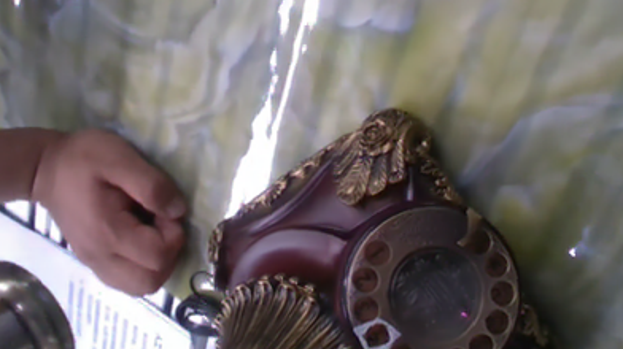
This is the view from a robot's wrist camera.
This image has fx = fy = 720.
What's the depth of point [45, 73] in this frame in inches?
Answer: 22.9
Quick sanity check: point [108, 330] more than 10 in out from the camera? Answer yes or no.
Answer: yes
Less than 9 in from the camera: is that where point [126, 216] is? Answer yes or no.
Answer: no
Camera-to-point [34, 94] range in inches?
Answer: 23.5
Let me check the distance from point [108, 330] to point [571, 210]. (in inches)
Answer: 17.1
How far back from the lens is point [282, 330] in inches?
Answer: 13.9
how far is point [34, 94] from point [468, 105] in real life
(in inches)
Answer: 14.7
